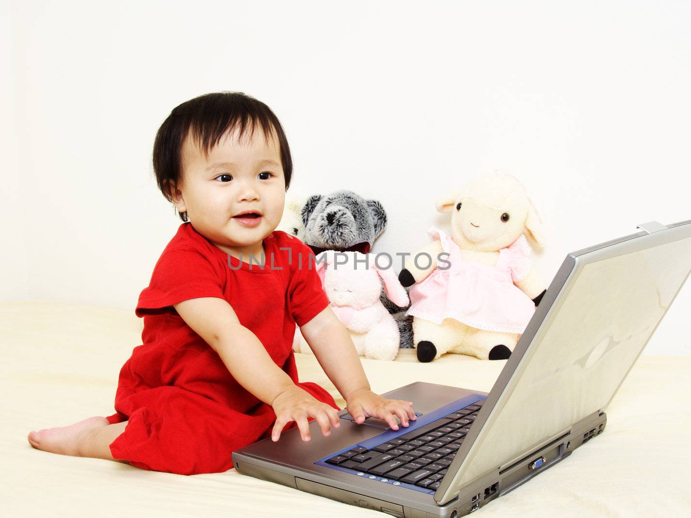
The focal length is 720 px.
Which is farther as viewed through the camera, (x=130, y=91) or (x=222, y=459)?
(x=130, y=91)

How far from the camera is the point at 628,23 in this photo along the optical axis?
145cm

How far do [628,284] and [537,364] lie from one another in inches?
5.3

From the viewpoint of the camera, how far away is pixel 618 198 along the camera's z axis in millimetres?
1495

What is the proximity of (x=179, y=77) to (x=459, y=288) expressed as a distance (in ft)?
3.45

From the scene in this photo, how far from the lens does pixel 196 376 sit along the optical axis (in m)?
0.95

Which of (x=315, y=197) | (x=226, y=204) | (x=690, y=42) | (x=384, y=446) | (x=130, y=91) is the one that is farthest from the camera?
(x=130, y=91)

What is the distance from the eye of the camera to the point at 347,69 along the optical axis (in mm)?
1760

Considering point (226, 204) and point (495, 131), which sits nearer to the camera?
point (226, 204)

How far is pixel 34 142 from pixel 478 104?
150cm

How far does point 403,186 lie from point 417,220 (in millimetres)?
88

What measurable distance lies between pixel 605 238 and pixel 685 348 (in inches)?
10.8

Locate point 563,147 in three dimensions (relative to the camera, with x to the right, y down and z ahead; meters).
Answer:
(0.46, -0.24, 1.54)

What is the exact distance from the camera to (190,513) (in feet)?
2.16

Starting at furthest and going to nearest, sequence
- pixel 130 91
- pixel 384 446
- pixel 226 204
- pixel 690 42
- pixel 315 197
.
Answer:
pixel 130 91 > pixel 315 197 > pixel 690 42 > pixel 226 204 > pixel 384 446

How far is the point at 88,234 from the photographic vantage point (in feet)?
7.45

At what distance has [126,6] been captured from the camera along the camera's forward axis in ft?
6.91

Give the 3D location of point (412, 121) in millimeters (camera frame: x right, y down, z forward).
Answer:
(156, -324, 1692)

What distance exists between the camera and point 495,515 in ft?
2.16

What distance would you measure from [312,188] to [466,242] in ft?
1.56

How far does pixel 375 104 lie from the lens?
173 centimetres

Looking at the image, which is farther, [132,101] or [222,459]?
[132,101]

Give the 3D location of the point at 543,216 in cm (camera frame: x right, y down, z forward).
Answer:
(43, -9, 158)
